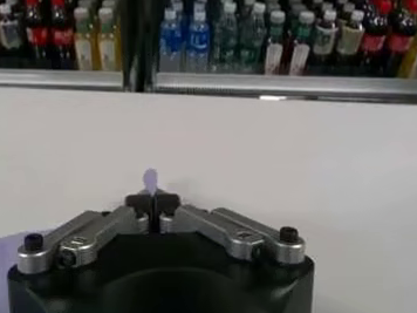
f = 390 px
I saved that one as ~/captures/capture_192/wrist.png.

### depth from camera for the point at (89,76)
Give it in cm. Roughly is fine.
109

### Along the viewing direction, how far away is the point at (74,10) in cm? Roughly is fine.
104

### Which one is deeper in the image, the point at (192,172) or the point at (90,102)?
point at (90,102)

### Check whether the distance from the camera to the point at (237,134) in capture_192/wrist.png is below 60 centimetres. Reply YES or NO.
YES.

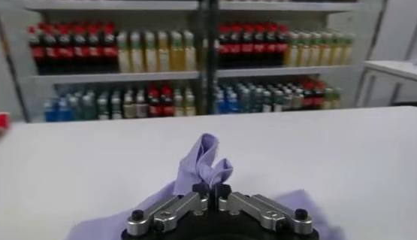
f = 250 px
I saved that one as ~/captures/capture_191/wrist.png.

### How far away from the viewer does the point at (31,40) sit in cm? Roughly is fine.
119

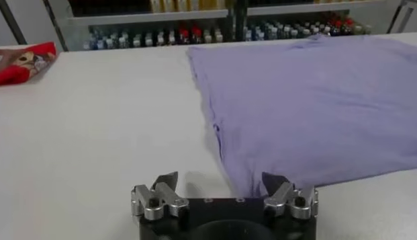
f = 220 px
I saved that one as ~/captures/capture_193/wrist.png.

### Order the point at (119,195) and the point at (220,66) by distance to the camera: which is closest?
point at (119,195)

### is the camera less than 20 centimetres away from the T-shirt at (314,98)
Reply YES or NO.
NO.

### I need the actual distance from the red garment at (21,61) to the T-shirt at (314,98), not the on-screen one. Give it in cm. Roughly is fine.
59

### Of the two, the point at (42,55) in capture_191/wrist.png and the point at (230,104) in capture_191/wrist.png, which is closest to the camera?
point at (42,55) in capture_191/wrist.png

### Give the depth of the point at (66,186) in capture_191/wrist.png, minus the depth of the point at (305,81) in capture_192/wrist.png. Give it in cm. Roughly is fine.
-74

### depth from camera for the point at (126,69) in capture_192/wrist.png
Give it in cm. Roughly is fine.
111

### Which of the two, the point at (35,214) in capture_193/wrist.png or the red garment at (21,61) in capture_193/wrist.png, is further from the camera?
red garment at (21,61) in capture_193/wrist.png

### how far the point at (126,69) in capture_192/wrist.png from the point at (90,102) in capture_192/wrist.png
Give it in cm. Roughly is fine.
85

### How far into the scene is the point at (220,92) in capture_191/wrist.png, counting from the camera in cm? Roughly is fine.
157

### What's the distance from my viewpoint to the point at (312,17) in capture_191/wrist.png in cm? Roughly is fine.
178

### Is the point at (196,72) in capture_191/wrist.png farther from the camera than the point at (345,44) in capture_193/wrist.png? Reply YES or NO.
YES.

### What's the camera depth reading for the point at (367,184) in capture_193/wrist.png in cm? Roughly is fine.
24

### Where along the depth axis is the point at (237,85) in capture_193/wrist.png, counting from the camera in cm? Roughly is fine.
41

